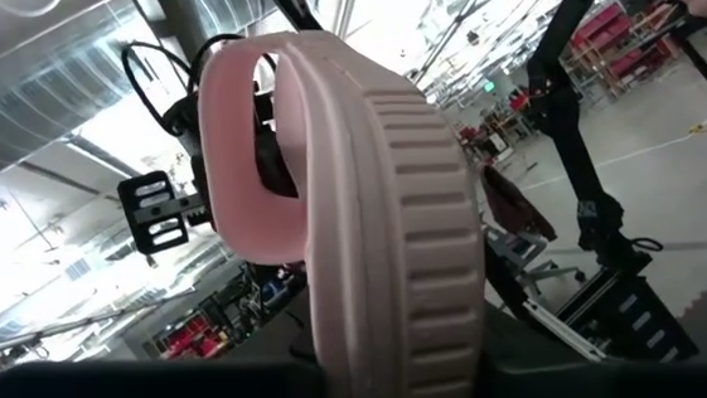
1. depth of the spot at (642,10)
(Unit: inches) Roughly is fine. Format: JSON
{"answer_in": 157}
2. Where along the depth axis is the spot at (485,125), counting from the camera (inches)? Roughly is fine. Format: JSON
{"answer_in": 222}
3. Now find how far the spot at (485,125) is from the spot at (340,330). (Unit: inches) Roughly is fine. Format: JSON
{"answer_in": 235}
4. Judging from the image, how far is the spot at (459,341) from the spot at (642,10) (inches)? Roughly is fine. Format: JSON
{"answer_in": 202}
